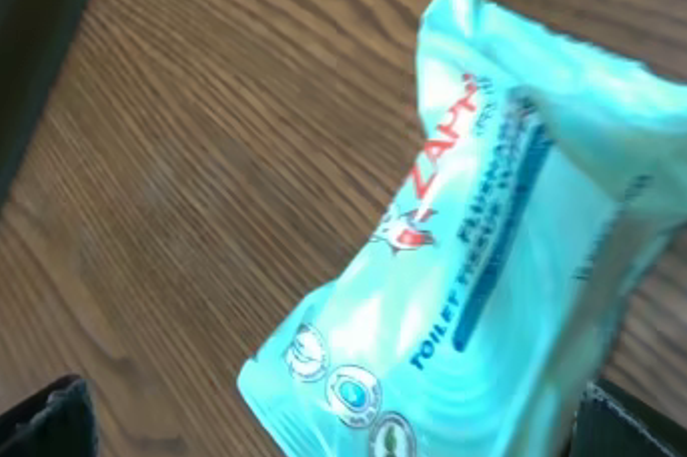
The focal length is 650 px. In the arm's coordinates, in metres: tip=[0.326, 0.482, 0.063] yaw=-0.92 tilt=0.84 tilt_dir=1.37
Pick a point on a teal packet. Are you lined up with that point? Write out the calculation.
Teal packet: pixel (413, 379)
Going straight down, the gripper lands at: (450, 383)
Error right in the picture ≈ -0.009 m
Error up in the picture ≈ -0.001 m
Picture right, in the arm's axes = (cos(yaw), sin(yaw)) = (cos(-0.92), sin(-0.92)) = (0.606, -0.796)
Picture up, in the arm's axes = (-sin(yaw), cos(yaw)) = (0.796, 0.606)
Move = error right × picture right + error up × picture up = -0.009 × (0.606, -0.796) + (-0.001) × (0.796, 0.606) = (-0.006, 0.007) m
Target = tip + move = (0.326, 0.482) + (-0.006, 0.007) = (0.320, 0.489) m
Distance to move = √((-0.006)² + 0.007²) = 0.009 m
Lined up (within 0.02 m)? 0.009 < 0.02, so yes
